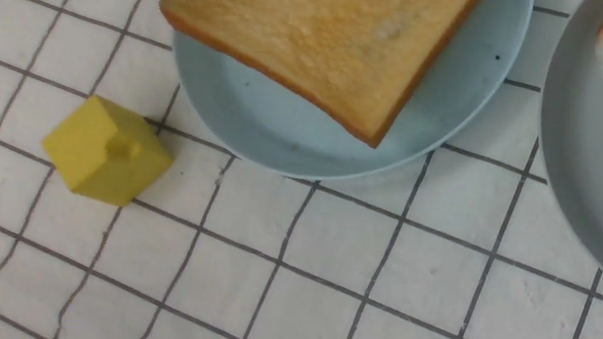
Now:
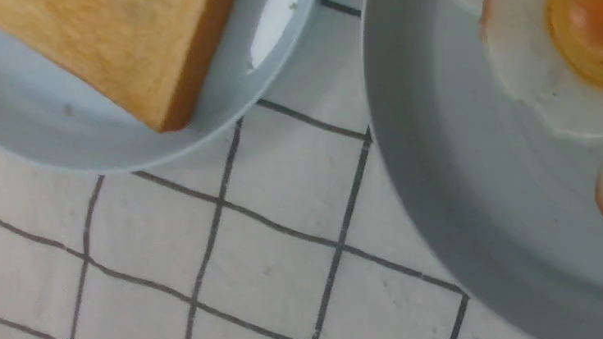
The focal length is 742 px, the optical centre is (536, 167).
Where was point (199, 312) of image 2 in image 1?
[368, 307]
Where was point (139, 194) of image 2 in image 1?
[337, 211]
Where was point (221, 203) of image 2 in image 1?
[402, 220]
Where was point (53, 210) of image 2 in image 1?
[261, 222]
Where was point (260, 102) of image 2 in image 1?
[447, 144]
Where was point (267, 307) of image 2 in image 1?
[426, 303]
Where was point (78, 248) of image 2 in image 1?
[274, 254]
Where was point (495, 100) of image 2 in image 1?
out of view
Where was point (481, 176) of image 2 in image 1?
out of view
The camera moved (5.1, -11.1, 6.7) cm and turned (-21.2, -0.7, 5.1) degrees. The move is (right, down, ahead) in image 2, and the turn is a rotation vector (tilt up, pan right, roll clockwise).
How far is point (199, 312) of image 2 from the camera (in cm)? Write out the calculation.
Same point in image 1: (368, 307)
Lens distortion: small
Corrected for the turn = (368, 307) rotated by (21.2, 0.7, -5.1) degrees = (379, 44)
Parallax in y = 44 − 312 = -268 px
Pixels from centre = 44 − 167 = -123 px
Depth = (focal length × move down − pixels from centre × move ahead) ÷ parallax = (742 × (-11.1) − (-123) × 6.7) ÷ (-268) = (-8236.2 − (-824.1)) ÷ (-268) = -7412.1 ÷ (-268) = 27.7 cm
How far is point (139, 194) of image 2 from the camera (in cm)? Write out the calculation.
Same point in image 1: (337, 211)
Lens distortion: small
Corrected for the turn = (337, 211) rotated by (21.2, 0.7, -5.1) degrees = (331, -52)
Parallax in y = -52 − 194 = -246 px
Pixels from centre = -52 − 167 = -219 px
Depth = (focal length × move down − pixels from centre × move ahead) ÷ parallax = (742 × (-11.1) − (-219) × 6.7) ÷ (-246) = (-8236.2 − (-1467.3)) ÷ (-246) = -6768.9 ÷ (-246) = 27.5 cm
